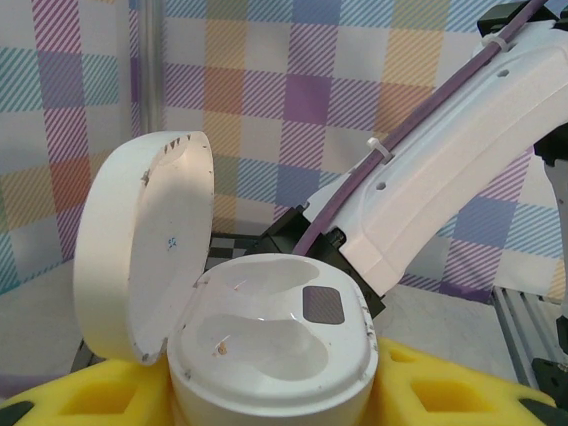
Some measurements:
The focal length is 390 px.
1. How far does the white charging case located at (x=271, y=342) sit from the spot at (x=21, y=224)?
Approx. 26.5 in.
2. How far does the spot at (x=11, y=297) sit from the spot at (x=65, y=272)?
Approx. 3.6 in.
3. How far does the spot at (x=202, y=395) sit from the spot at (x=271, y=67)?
Approx. 29.8 in.
